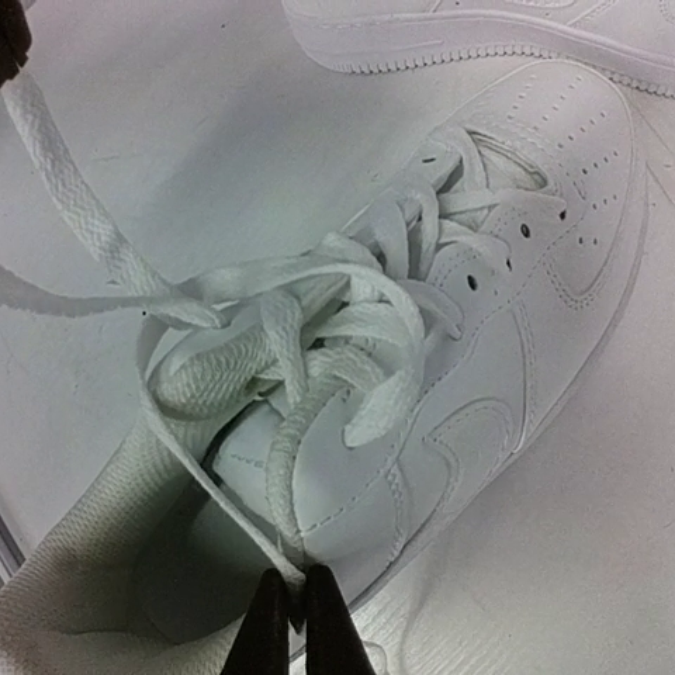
Which way is the shoe at (648, 56) from the fingertips, left or right, and how far? Report lengths in centimeters. right 16
For the shoe at (648, 56), give the up-or-down offset from the gripper's boresight in the wrist image. Report lengths in centimeters. up 13
The shoe at (648, 56) — how far ahead of the fingertips along the approach axis? Report lengths in centimeters. Number only. 14
